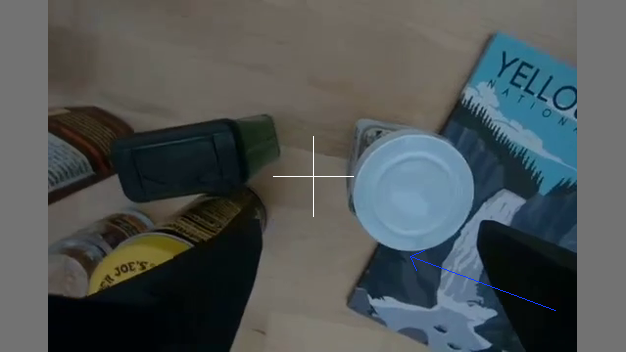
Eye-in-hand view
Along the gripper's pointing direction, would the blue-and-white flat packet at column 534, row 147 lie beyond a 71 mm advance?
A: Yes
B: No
A
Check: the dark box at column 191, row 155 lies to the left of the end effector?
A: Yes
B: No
A
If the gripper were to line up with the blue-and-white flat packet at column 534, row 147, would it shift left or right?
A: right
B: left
A
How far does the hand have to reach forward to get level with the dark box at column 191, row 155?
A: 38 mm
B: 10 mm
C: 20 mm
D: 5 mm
A
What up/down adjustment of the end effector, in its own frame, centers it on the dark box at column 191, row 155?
up by 16 mm
